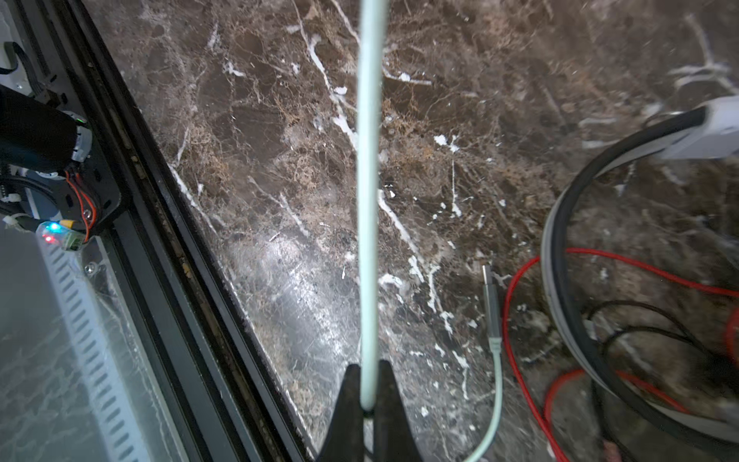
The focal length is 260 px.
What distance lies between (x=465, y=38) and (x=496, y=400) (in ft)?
0.877

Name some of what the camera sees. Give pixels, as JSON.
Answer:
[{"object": "green cable", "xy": [368, 200]}]

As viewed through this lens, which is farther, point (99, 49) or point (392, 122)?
point (99, 49)

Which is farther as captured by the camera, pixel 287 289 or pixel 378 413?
pixel 287 289

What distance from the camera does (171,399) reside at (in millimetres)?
224

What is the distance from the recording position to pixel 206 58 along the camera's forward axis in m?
0.275

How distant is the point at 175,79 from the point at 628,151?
0.396 m

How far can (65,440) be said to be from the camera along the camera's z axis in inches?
9.28

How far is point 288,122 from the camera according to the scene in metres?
0.244

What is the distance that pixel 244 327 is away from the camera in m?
0.227

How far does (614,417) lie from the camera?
0.546ft

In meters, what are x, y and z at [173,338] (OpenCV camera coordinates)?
(-0.178, 0.094, 0.234)

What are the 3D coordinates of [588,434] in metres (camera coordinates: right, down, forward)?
(0.142, 0.126, 0.168)

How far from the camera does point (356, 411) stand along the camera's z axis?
6.9cm

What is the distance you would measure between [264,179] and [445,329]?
197 mm

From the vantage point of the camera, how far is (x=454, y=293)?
0.195 m

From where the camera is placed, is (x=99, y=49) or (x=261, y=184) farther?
(x=99, y=49)

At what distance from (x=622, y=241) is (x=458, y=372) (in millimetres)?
142
